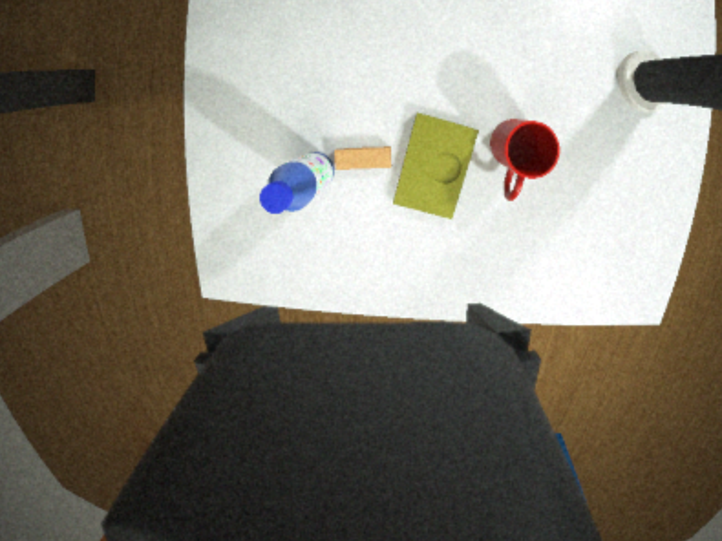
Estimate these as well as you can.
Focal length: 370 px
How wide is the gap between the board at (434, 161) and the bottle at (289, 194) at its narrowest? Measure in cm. 8.5 centimetres
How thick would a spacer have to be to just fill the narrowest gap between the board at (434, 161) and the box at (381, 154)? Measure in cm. 1.4 centimetres
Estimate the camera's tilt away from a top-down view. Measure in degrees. 25 degrees
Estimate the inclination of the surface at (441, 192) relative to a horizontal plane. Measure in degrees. 2 degrees
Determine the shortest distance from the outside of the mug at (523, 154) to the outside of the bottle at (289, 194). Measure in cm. 20.8 centimetres
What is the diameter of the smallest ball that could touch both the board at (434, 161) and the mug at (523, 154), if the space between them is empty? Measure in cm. 2.0 centimetres
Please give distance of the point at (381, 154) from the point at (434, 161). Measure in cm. 6.8 centimetres
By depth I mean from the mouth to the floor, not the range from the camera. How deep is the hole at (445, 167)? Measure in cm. 0.4 centimetres
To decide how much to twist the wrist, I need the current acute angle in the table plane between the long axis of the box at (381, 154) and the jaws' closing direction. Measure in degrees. 1 degree
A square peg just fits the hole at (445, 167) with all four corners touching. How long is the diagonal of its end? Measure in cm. 4.1 centimetres
